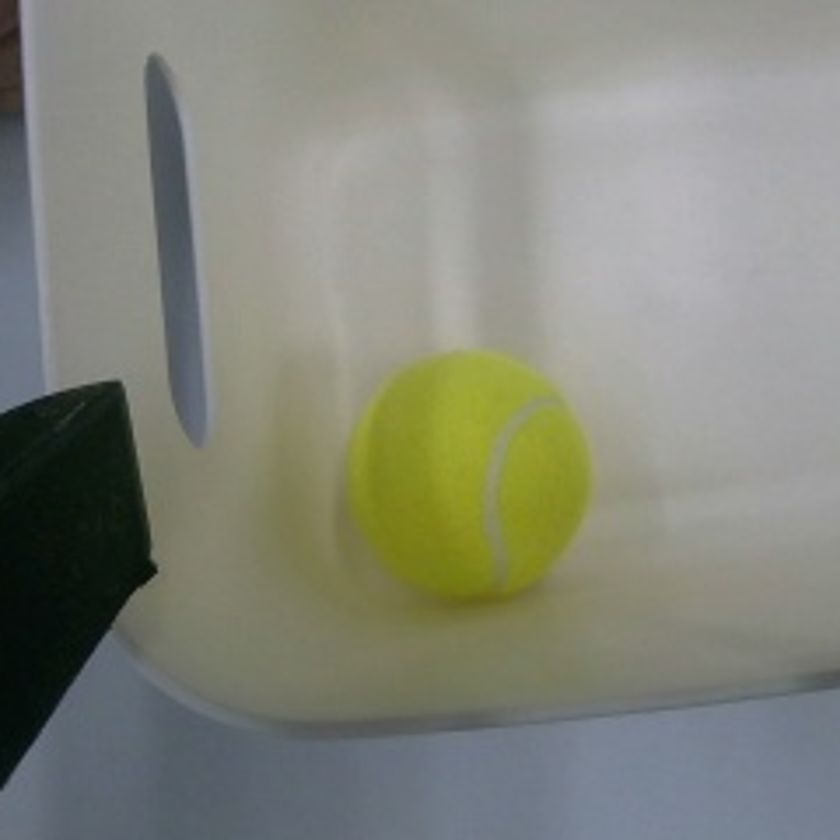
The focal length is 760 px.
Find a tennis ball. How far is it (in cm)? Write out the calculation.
Position in the image: (467, 453)
Edges: (469, 351), (469, 596)
Size in the image = 596 - 351 = 245 px
Real size ~ 7.1 cm
Distance = focal length * real size / size in the image = 760 * 7.1 / 245 = 22.0 cm
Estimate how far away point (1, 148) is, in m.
0.273
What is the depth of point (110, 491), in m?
0.080
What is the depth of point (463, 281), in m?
0.254
